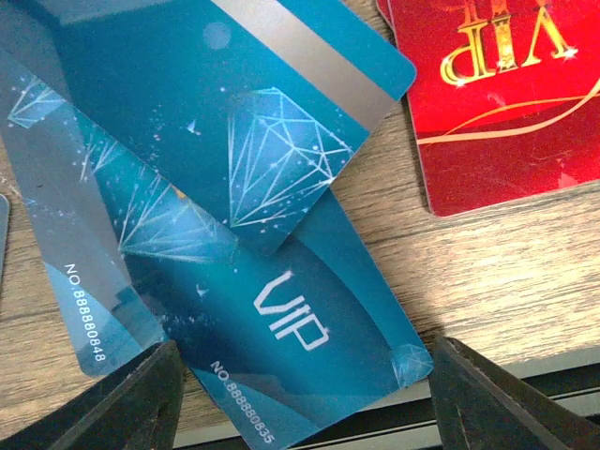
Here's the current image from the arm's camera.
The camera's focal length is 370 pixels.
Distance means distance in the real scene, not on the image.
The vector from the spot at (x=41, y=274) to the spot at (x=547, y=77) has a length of 12.9 centimeters.
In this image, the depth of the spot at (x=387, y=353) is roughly 9.1 centimeters.
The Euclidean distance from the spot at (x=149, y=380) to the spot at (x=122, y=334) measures 2.3 centimeters.
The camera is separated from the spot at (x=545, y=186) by 8.5 centimeters.
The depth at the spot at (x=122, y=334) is 9.3 centimeters.
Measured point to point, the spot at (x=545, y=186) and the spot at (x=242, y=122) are 7.2 centimeters apart.
